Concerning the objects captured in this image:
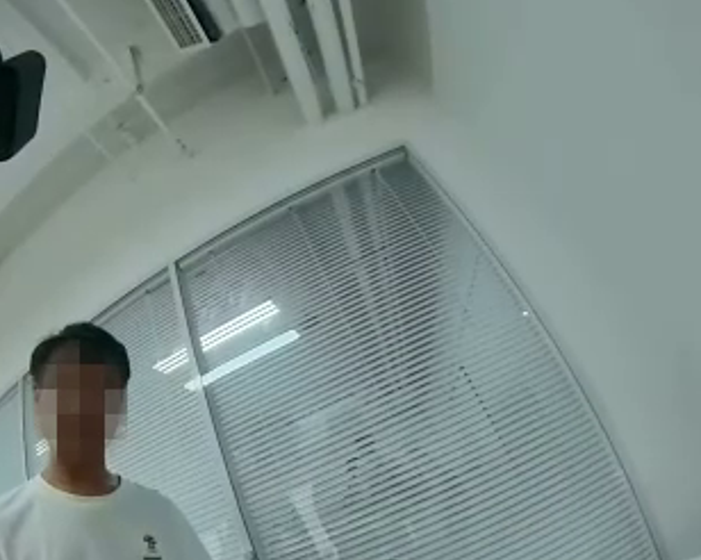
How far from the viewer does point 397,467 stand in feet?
2.620

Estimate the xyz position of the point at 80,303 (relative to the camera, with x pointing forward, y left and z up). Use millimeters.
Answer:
(1357, 1229, -36)

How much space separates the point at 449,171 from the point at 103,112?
156.9cm

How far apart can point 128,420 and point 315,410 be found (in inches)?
28.88

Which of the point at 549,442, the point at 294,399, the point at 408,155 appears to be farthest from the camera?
the point at 408,155

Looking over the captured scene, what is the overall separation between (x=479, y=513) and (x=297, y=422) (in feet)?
1.854

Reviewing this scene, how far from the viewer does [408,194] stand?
1250 mm

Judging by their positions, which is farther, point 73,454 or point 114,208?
point 114,208

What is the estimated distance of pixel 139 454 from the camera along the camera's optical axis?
968mm

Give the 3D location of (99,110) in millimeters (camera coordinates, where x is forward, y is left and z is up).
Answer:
(1433, 1150, 878)

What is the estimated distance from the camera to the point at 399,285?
1.074 meters

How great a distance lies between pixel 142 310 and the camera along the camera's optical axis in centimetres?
125.9

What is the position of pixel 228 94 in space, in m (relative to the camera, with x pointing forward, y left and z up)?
(1.775, 0.619, 1.006)

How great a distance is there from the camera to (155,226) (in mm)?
1431

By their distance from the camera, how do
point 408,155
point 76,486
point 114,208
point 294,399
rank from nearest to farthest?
point 76,486 → point 294,399 → point 408,155 → point 114,208

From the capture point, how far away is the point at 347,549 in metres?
0.706

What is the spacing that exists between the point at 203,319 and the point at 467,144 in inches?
44.53

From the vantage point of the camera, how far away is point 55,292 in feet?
4.749

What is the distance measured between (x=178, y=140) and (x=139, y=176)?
316mm

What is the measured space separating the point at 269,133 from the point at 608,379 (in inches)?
61.04

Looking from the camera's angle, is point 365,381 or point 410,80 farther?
point 410,80

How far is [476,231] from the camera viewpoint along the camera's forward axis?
107.5 centimetres
